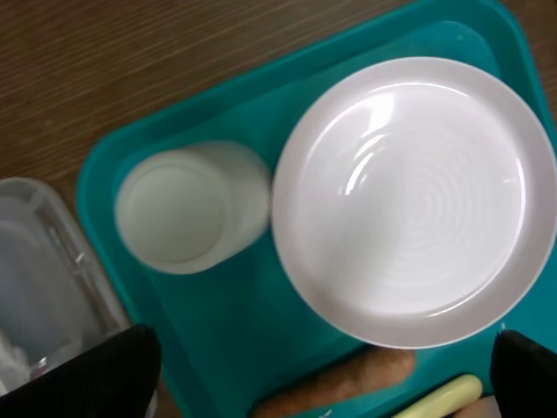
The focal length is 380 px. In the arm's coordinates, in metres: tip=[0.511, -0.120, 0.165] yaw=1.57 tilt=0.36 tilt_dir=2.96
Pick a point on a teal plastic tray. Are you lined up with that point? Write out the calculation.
Teal plastic tray: at (245, 337)
Spot straight below the gripper: (310, 238)
Error right in the image ≈ -0.046 m
Error up in the image ≈ -0.074 m
Image right, in the arm's axes = (cos(yaw), sin(yaw)) = (cos(1.57), sin(1.57)) = (0.001, 1.000)
Image up, in the arm's axes = (-sin(yaw), cos(yaw)) = (-1.000, 0.001)
Move = error right · image right + error up · image up = -0.046 · (0.001, 1.000) + (-0.074) · (-1.000, 0.001) = (0.074, -0.046) m
Target = tip + move = (0.511, -0.120) + (0.074, -0.046) = (0.585, -0.166) m
Length of the move = √(0.074² + (-0.046)²) = 0.087 m
Lined up (within 0.02 m)? 0.087 ≥ 0.02, so no
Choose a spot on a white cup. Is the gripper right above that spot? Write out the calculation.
White cup: at (193, 196)
Spot straight below the gripper: (310, 238)
Error right in the image ≈ -0.054 m
Error up in the image ≈ 0.032 m
Image right, in the arm's axes = (cos(yaw), sin(yaw)) = (cos(1.57), sin(1.57)) = (0.001, 1.000)
Image up, in the arm's axes = (-sin(yaw), cos(yaw)) = (-1.000, 0.001)
Move = error right · image right + error up · image up = -0.054 · (0.001, 1.000) + 0.032 · (-1.000, 0.001) = (-0.032, -0.054) m
Target = tip + move = (0.511, -0.120) + (-0.032, -0.054) = (0.479, -0.174) m
Length of the move = √((-0.032)² + (-0.054)²) = 0.063 m
Lined up (within 0.02 m)? 0.063 ≥ 0.02, so no
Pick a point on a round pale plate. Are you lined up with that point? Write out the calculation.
Round pale plate: at (417, 197)
Spot straight below the gripper: (310, 238)
Error right in the image ≈ 0.072 m
Error up in the image ≈ 0.025 m
Image right, in the arm's axes = (cos(yaw), sin(yaw)) = (cos(1.57), sin(1.57)) = (0.001, 1.000)
Image up, in the arm's axes = (-sin(yaw), cos(yaw)) = (-1.000, 0.001)
Move = error right · image right + error up · image up = 0.072 · (0.001, 1.000) + 0.025 · (-1.000, 0.001) = (-0.025, 0.072) m
Target = tip + move = (0.511, -0.120) + (-0.025, 0.072) = (0.486, -0.048) m
Length of the move = √((-0.025)² + 0.072²) = 0.076 m
Lined up (within 0.02 m)? 0.076 ≥ 0.02, so no
